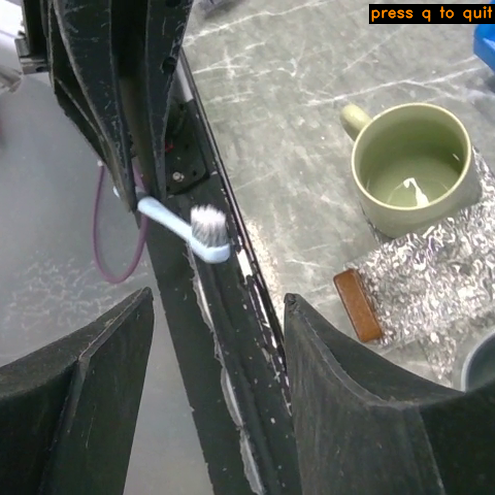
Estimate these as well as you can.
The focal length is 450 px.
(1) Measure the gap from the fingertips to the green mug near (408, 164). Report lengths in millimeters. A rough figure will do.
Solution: 348 mm
